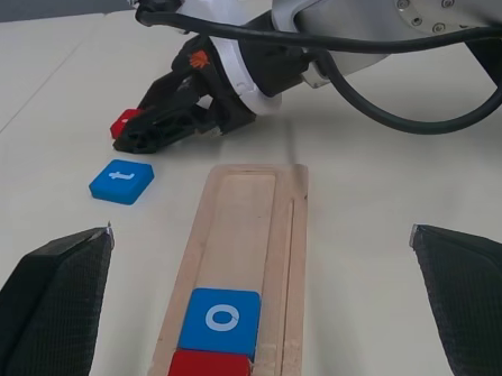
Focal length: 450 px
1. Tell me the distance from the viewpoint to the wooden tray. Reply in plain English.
About 0.251 m.
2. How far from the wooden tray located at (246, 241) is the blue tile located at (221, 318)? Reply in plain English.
roughly 0.058 m
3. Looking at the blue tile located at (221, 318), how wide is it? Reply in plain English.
It measures about 0.033 m.
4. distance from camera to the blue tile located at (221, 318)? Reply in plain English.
I'd estimate 0.204 m.
